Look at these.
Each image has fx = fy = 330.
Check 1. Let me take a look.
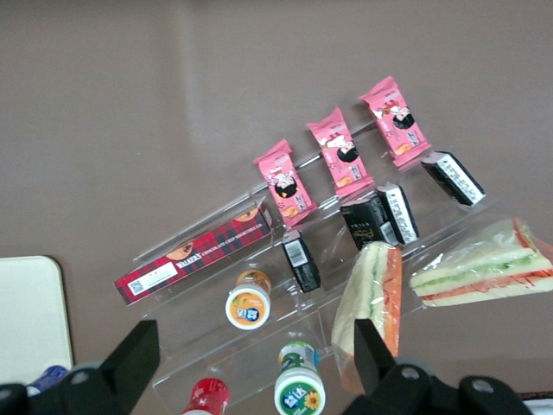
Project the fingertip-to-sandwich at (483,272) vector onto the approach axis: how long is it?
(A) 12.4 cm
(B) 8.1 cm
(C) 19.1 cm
C
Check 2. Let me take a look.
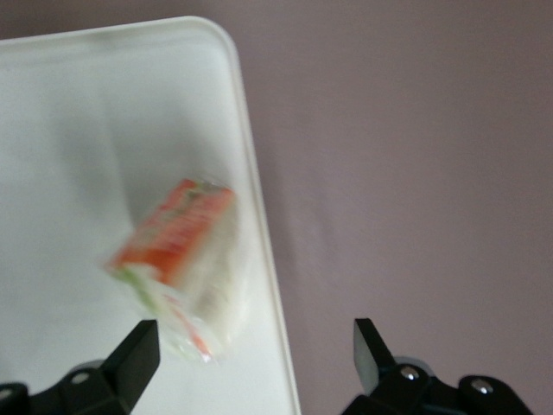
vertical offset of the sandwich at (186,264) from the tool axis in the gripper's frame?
1.7 cm up.
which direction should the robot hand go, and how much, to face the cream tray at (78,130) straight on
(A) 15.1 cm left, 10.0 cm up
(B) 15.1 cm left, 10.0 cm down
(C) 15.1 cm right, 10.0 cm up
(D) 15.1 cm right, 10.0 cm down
A
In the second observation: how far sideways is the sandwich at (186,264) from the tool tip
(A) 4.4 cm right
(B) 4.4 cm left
B
